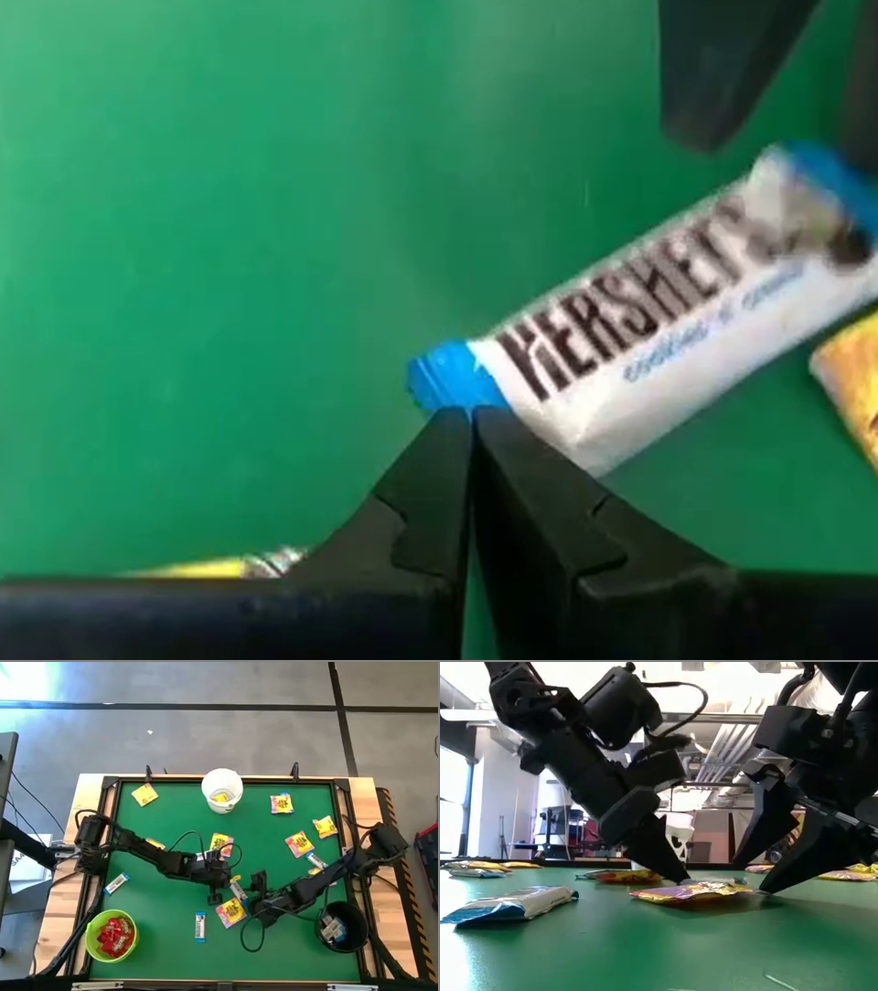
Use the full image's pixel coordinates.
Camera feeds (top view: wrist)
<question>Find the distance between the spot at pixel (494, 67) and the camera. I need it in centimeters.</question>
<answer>Maybe 14.9cm.</answer>
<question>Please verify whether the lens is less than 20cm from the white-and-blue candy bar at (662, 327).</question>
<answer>yes</answer>
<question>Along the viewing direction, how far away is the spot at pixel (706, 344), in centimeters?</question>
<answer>That's 11.3cm.</answer>
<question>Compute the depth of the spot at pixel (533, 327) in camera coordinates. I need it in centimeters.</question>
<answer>It's 11.5cm away.</answer>
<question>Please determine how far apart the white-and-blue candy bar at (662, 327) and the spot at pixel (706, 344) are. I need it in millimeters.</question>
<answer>Around 7mm.</answer>
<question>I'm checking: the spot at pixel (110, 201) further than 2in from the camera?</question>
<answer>yes</answer>
